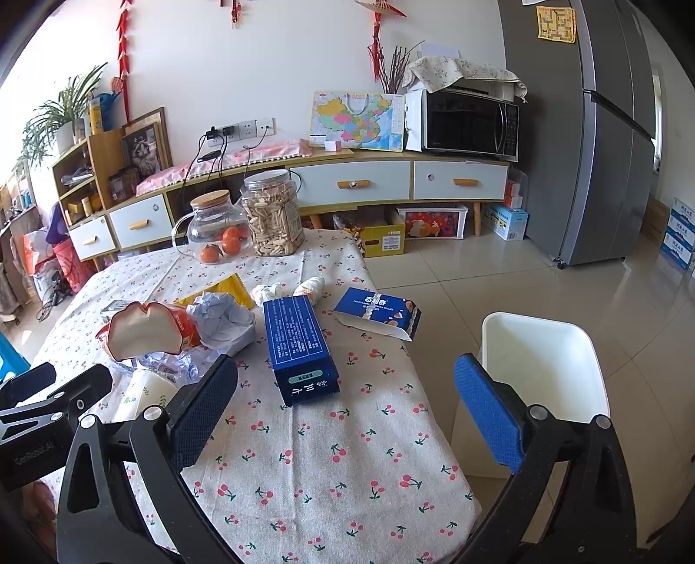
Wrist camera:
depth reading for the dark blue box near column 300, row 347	250 mm
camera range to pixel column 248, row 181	421 mm
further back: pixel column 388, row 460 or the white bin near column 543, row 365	the white bin near column 543, row 365
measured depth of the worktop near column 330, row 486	172 mm
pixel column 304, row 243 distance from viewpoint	526 mm
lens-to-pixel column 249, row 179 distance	431 mm
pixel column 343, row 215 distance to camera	1112 mm
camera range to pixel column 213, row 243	481 mm
